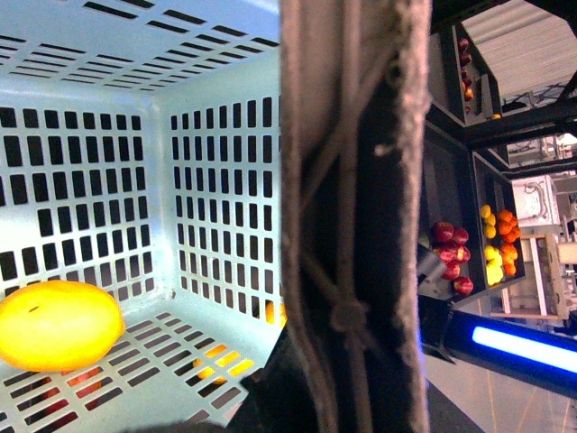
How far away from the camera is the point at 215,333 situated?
1.039ft

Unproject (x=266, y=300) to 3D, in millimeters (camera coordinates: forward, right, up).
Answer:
(296, -18, -65)

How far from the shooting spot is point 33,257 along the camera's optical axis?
0.886ft

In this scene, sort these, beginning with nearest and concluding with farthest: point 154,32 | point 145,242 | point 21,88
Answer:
point 154,32 → point 21,88 → point 145,242

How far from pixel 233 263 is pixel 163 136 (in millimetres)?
132

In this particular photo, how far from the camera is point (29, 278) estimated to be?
27.0cm

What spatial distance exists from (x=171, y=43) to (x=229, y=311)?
21.9 cm

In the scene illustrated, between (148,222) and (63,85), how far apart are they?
0.430 ft

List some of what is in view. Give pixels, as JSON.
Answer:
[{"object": "blue light bar", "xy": [524, 347]}, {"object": "rack", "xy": [479, 135]}]

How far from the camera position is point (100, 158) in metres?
0.298

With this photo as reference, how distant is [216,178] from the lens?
301 millimetres

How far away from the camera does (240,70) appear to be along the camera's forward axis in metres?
0.260

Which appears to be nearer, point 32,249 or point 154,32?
point 154,32

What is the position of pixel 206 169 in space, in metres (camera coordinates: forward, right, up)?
(0.305, -0.069, 0.044)

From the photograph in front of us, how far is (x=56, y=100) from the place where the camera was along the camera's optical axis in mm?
266

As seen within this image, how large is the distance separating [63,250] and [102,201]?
0.162 ft

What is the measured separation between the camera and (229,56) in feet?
0.754

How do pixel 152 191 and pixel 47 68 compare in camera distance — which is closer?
pixel 47 68
